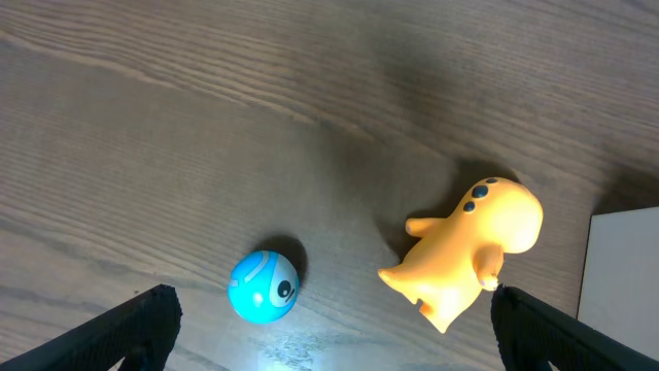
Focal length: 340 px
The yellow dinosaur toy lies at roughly 0.26 m from the camera.
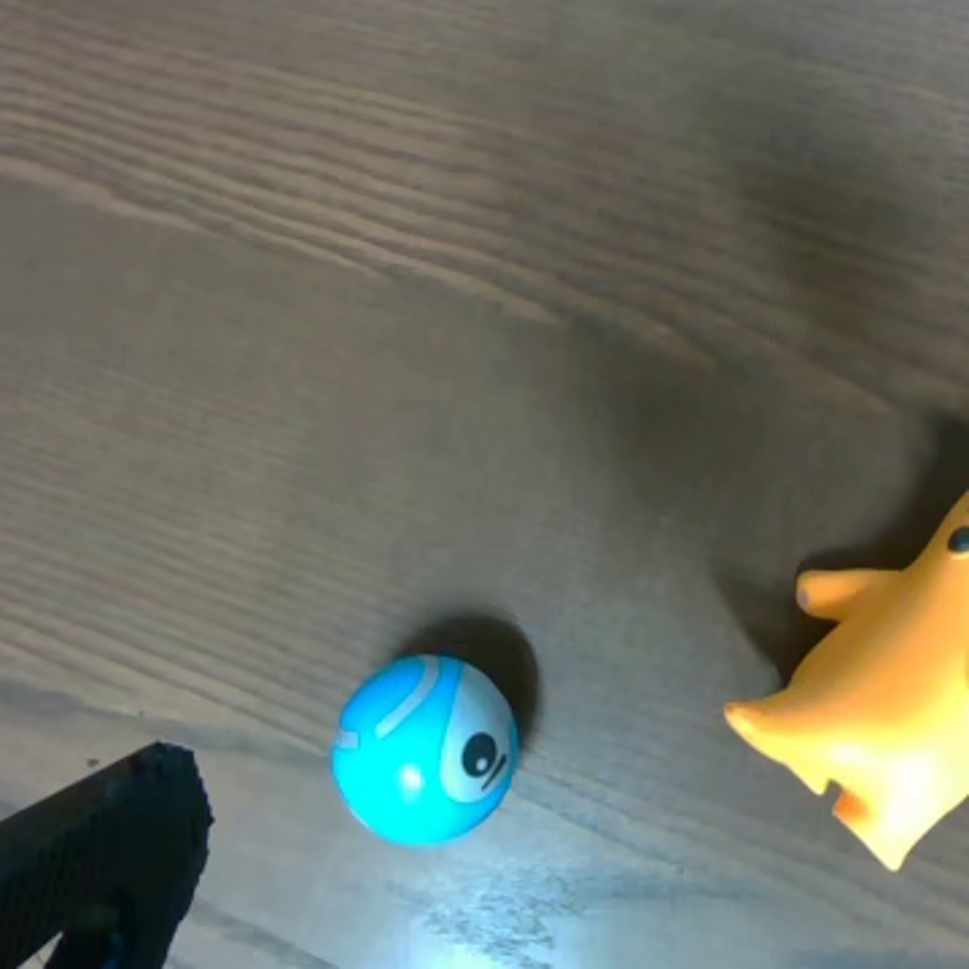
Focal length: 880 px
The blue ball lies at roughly 0.26 m from the camera.
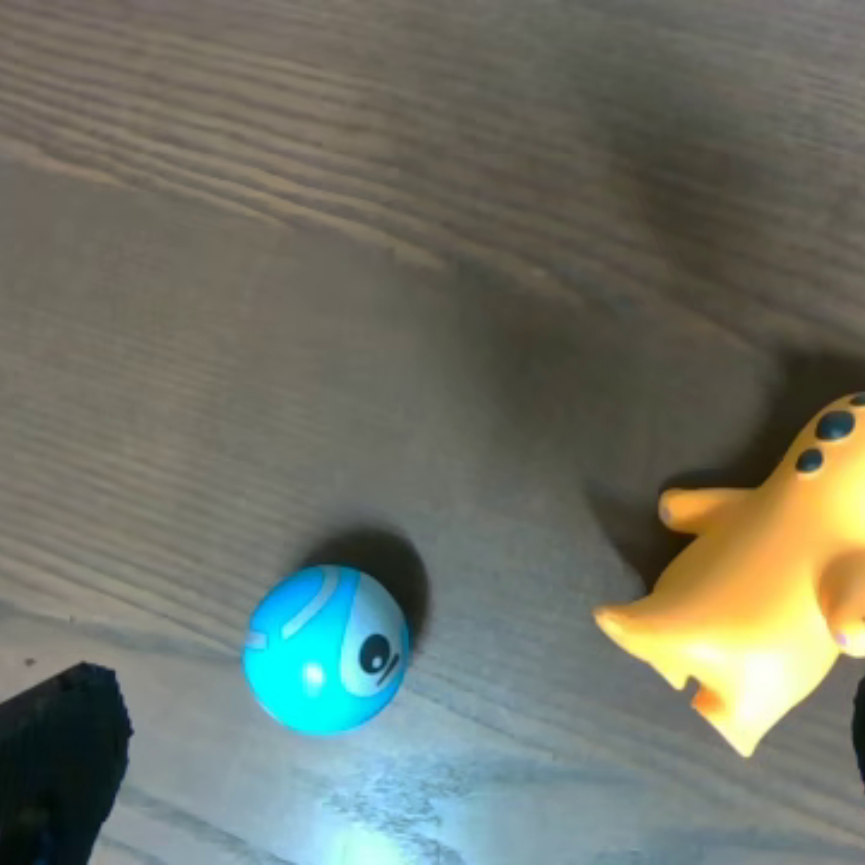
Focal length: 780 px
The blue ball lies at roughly 0.26 m from the camera.
